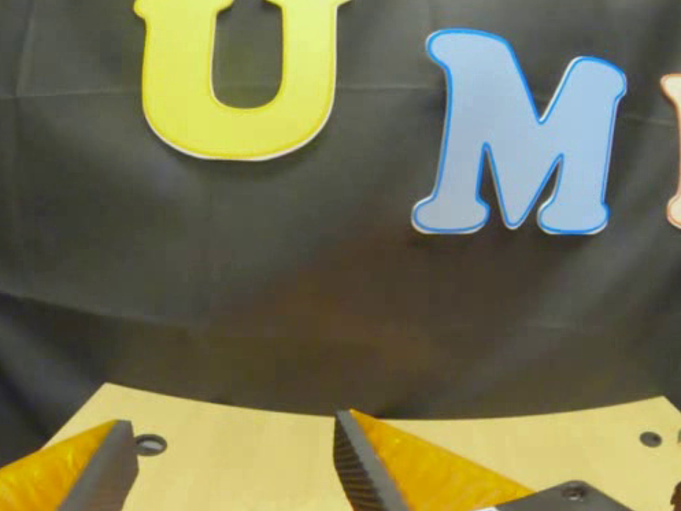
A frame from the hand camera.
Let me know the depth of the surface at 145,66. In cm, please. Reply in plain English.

The surface at 145,66 sits 61.7 cm from the camera.

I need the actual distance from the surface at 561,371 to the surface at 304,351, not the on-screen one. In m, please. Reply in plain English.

The surface at 561,371 and the surface at 304,351 sit about 0.513 m from each other.

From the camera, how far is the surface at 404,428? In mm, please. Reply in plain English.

The surface at 404,428 appears at a camera distance of 739 mm.

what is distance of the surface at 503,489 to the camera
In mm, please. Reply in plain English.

Along the camera's viewing axis, the surface at 503,489 is 96 mm out.

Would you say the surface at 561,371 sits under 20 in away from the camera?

No

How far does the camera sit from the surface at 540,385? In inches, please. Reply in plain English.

Looking through the camera, the surface at 540,385 is about 30.3 in away.

